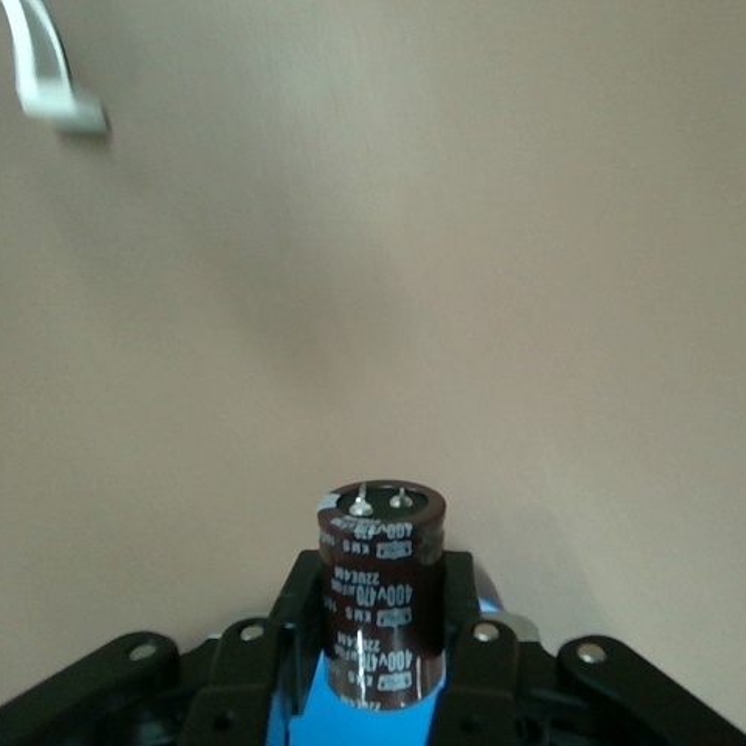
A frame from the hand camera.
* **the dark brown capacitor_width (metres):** 0.027
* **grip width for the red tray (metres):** Red tray not found.
